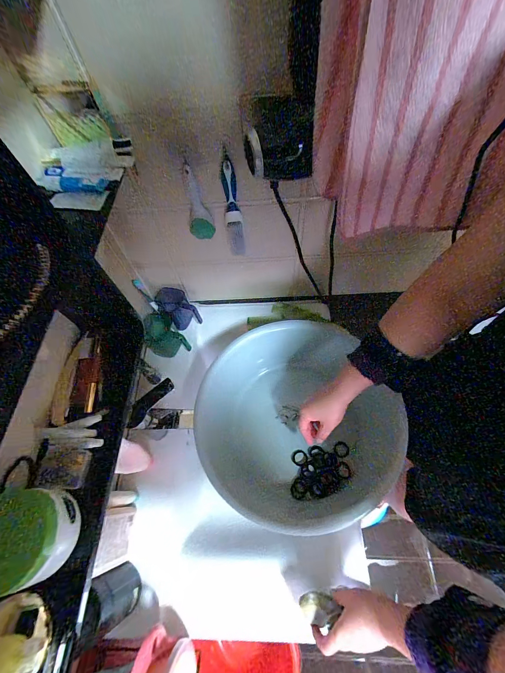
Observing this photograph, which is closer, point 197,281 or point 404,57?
point 404,57

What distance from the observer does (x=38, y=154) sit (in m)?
0.42

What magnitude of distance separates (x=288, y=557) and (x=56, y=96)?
0.85 meters

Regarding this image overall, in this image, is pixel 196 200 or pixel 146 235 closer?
pixel 196 200

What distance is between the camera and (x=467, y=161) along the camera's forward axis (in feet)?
1.03

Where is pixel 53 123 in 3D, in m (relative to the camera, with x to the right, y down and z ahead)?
(-0.286, -0.306, 0.408)

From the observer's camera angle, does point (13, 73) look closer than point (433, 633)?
No

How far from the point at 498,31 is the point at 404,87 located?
0.07 meters

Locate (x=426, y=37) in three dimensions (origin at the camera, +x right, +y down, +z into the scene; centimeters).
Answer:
(13.8, -23.9, 22.6)

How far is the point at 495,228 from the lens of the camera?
0.32 metres

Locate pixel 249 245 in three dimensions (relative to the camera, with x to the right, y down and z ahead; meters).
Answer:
(-0.007, -0.199, 0.621)

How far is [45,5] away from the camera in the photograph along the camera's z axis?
0.32 metres

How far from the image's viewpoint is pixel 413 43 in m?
0.23

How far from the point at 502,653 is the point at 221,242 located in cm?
69.1

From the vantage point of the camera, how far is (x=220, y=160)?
0.45 meters

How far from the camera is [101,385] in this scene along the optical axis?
47.9cm

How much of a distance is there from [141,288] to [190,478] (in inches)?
18.75

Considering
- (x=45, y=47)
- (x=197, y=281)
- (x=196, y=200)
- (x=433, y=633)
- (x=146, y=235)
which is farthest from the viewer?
(x=197, y=281)

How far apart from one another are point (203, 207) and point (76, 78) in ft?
0.78

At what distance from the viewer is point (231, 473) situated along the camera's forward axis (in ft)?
1.93

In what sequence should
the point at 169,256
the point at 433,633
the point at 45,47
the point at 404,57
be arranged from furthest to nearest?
the point at 169,256, the point at 45,47, the point at 433,633, the point at 404,57

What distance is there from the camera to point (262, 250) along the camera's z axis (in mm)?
639

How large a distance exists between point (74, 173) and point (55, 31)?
0.15 metres
